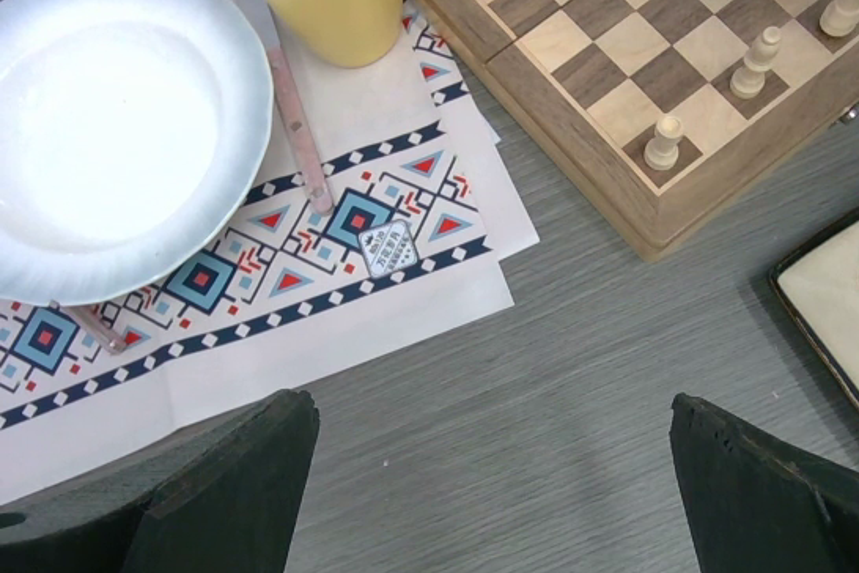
Is the right half of the image free of the pale pawn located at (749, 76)?
Answer:
no
Pushing the board located at (592, 43) from its left side in the image, would it travel toward the middle or the edge of the photo?
Answer:
the edge
Hit the pale pawn sideways toward the nearest side edge of the frame. Which way is that, right or left?
Answer:
right
To centre the board located at (592, 43) in the photo, should the camera be panned right or left?
Answer:
right
